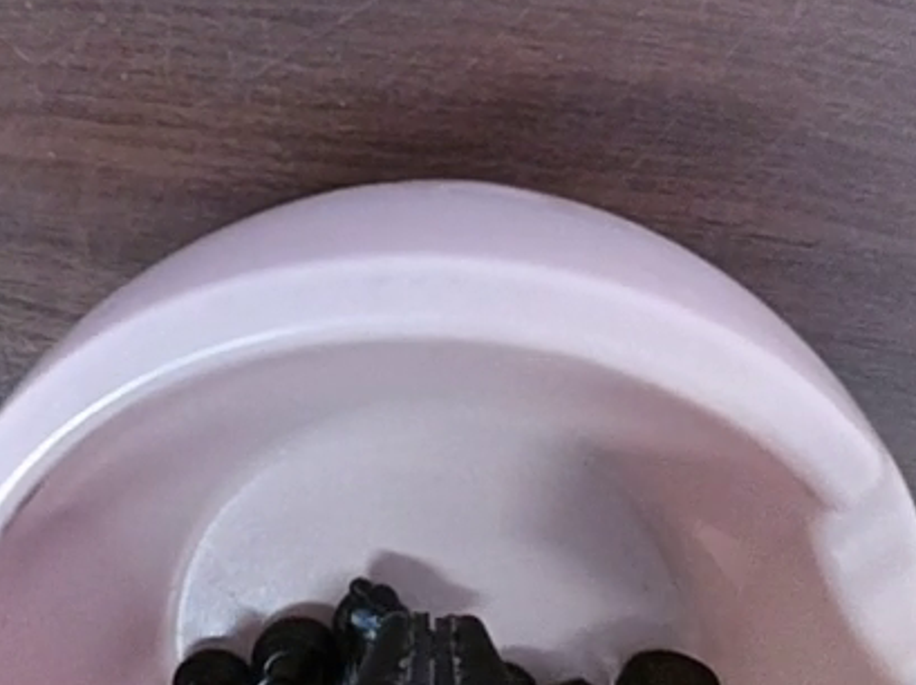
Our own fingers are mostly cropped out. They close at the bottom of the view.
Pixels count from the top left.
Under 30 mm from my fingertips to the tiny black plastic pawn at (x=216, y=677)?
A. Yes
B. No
B.
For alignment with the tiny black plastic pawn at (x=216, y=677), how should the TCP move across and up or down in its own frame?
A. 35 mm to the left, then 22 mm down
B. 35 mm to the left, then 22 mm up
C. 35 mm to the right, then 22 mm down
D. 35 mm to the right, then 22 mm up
A.
